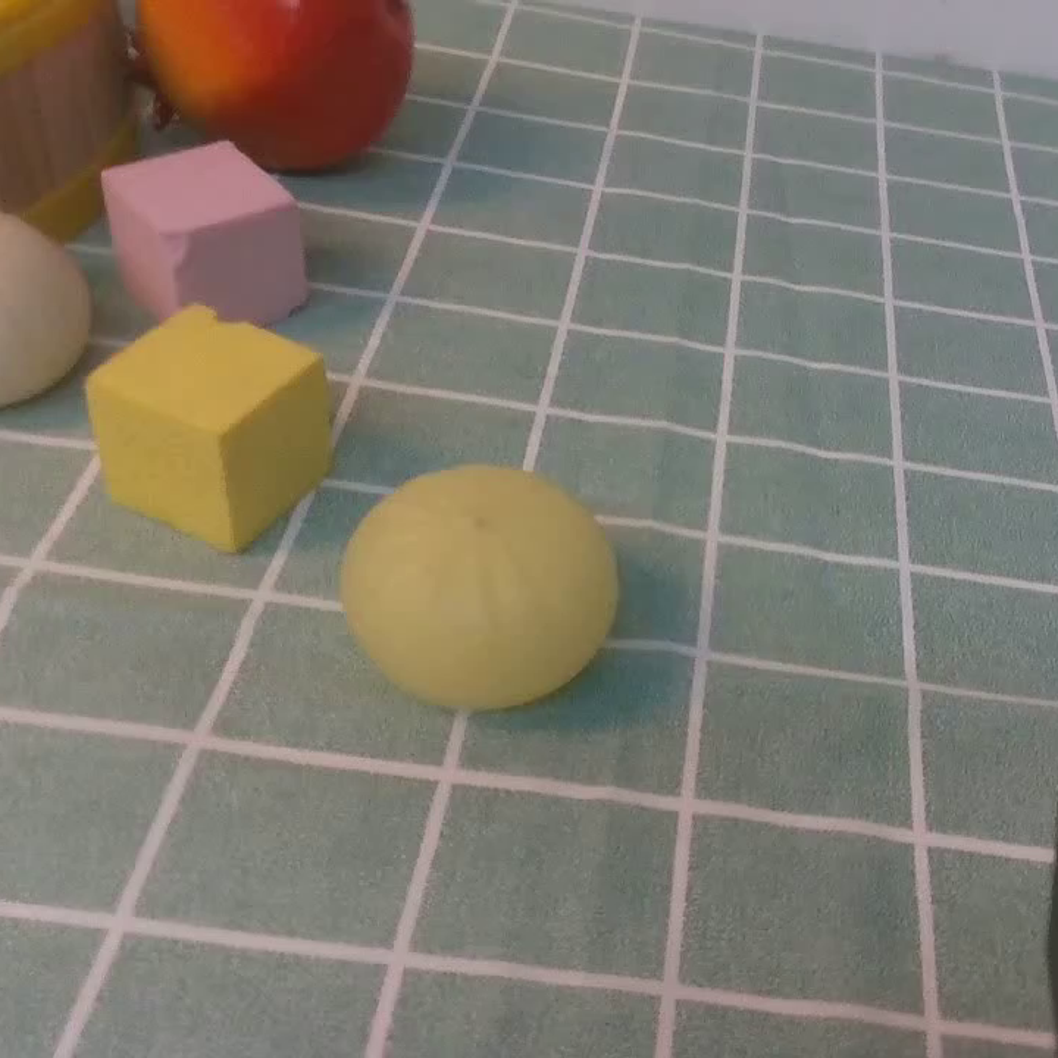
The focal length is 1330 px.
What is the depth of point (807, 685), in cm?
29.5
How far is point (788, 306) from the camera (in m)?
0.404
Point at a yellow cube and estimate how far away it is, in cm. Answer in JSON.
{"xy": [209, 419], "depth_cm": 27.8}
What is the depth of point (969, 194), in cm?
47.1
